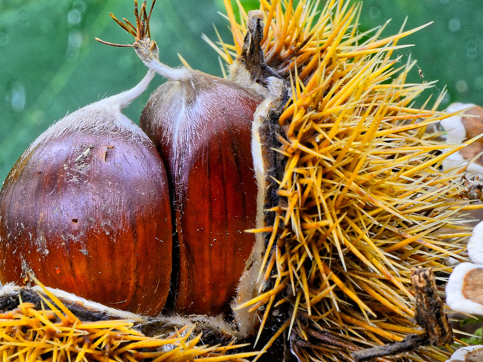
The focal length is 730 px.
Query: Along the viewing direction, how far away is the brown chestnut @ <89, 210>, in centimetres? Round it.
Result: roughly 9 centimetres
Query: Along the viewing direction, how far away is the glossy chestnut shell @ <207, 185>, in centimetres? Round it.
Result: roughly 10 centimetres
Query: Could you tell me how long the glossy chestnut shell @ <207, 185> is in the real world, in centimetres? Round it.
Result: roughly 3 centimetres
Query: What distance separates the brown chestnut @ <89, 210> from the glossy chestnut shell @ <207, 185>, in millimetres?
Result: roughly 16 millimetres
